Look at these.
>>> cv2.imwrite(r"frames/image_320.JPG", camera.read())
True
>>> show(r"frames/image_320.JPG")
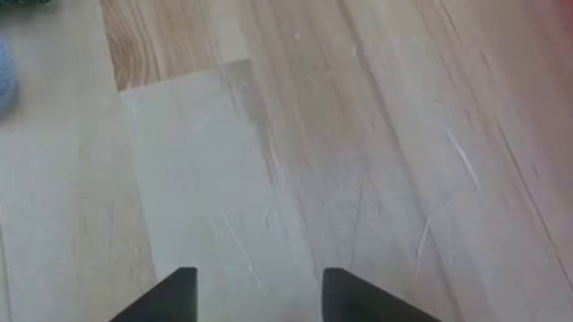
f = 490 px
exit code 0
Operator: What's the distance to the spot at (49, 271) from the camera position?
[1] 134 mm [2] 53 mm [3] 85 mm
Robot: [1]
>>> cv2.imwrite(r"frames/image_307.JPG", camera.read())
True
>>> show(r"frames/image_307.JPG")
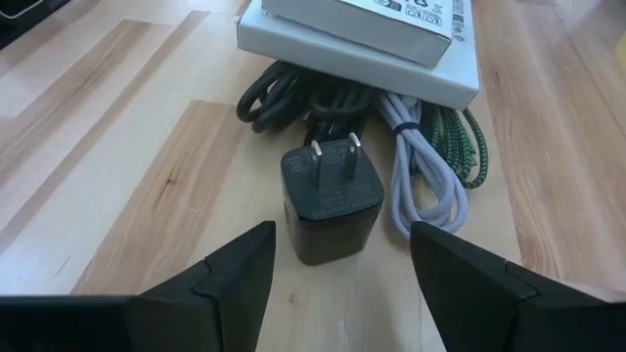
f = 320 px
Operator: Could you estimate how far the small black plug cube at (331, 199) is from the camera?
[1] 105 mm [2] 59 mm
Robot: [1]
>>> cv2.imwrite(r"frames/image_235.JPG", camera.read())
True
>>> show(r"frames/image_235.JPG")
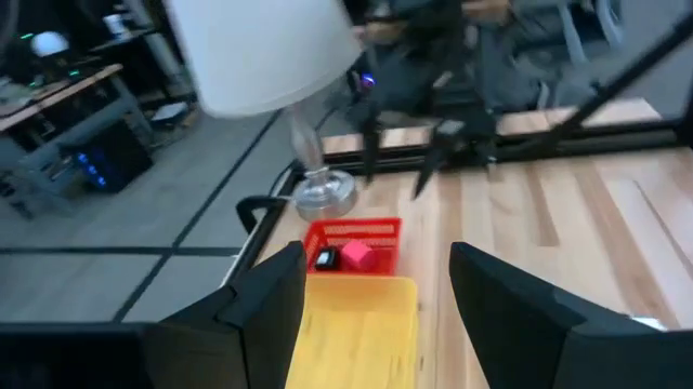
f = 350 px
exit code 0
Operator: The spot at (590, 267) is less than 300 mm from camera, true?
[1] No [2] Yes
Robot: [1]
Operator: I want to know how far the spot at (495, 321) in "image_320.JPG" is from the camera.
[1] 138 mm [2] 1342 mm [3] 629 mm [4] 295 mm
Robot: [1]
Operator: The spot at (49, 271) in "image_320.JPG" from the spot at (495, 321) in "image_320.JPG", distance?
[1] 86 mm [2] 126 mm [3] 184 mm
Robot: [2]
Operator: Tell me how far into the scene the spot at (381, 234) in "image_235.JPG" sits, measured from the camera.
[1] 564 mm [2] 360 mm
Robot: [1]
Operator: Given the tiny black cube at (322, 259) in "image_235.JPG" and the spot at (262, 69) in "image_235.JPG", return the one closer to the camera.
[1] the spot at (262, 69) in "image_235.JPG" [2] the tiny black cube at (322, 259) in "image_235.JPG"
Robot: [1]
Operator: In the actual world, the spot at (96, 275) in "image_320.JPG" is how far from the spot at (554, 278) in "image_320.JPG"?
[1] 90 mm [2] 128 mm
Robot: [2]
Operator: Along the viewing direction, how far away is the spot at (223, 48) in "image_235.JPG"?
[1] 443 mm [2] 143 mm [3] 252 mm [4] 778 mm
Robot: [1]
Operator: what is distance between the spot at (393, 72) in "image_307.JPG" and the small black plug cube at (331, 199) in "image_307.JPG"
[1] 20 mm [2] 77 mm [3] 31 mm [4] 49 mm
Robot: [2]
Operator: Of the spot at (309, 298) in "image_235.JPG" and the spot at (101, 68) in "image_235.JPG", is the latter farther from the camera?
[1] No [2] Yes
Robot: [2]
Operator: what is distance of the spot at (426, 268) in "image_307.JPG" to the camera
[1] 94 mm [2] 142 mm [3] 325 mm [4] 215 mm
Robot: [1]
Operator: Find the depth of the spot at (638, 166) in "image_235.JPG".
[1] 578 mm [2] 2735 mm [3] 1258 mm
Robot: [1]
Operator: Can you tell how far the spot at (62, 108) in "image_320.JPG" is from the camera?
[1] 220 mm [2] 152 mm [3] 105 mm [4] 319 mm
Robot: [2]
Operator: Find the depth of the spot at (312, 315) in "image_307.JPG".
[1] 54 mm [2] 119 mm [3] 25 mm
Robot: [2]
